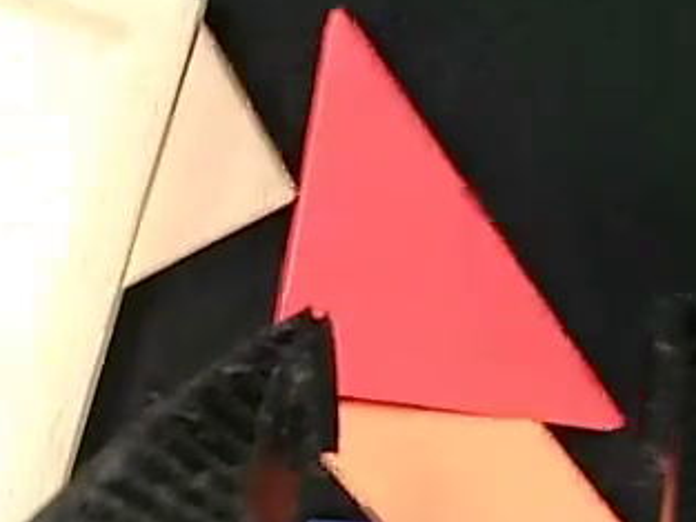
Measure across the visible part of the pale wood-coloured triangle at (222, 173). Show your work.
Physical size ≈ 2.5 cm
Edge pixels: (161, 155), (295, 195)
Size in the image = √((295 - 161)² + (195 - 155)²) = 140 px
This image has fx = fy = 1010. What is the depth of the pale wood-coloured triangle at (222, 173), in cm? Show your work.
Distance from the camera = focal length · physical size / size in the image = 1010 · 2.5 / 140 = 18.0 cm
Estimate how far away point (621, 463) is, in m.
0.203
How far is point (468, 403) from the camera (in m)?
0.192
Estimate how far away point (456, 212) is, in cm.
19.0
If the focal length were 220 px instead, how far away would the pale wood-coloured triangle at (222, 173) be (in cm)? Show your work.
Distance from the camera = focal length · physical size / size in the image = 220 · 2.5 / 140 = 3.9 cm
